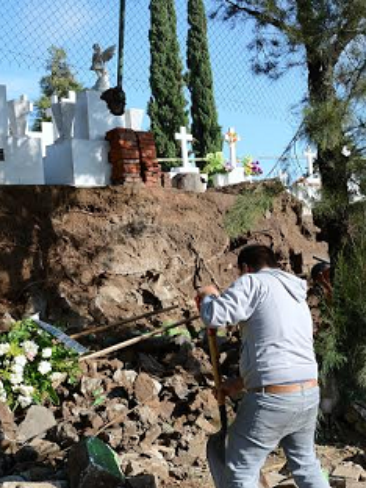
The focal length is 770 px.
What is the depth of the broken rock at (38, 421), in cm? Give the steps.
Edge pixels: (16, 439), (51, 410)
Real span: about 35.0 cm
Span in pixels = sqrt((51 - 16)^2 + (439 - 410)^2) = 45 px
Depth = focal length * real span / span in pixels = 770 * 35.0 / 45 = 598.9 cm
